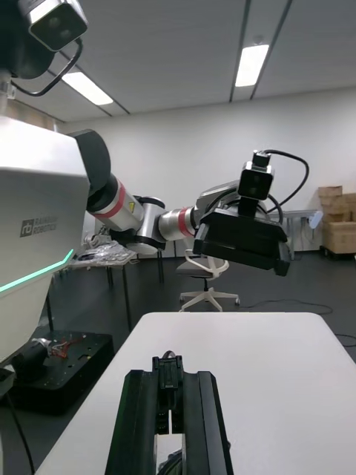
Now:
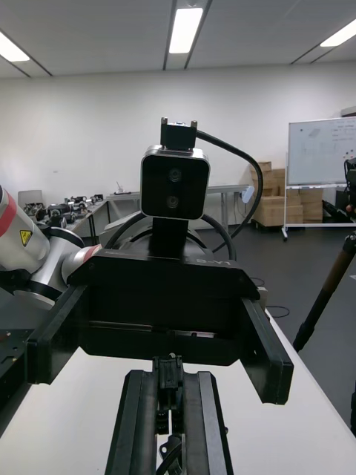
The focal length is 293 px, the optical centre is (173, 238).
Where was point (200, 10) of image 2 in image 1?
[266, 46]
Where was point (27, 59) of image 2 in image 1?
[111, 102]
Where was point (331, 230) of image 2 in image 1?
out of view
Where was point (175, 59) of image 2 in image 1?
[241, 91]
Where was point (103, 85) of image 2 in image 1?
[174, 119]
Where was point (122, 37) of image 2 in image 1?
[192, 76]
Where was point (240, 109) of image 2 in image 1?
[307, 134]
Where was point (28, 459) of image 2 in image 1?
[110, 408]
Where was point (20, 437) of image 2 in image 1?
[104, 393]
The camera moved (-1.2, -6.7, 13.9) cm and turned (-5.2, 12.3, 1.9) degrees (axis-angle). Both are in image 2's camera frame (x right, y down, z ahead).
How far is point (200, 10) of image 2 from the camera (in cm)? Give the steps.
In image 1: (266, 46)
Lens distortion: too large to triangulate
Depth by eye ≈ 297.6 cm
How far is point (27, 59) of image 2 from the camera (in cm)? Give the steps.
In image 1: (111, 102)
Lens distortion: small
Without the rotation = (111, 102) rotated by (5.2, -12.3, -1.9) degrees = (30, 59)
Shift in x = 30 - 27 = 3 px, too small to triangulate
Depth by eye ≈ 393.0 cm
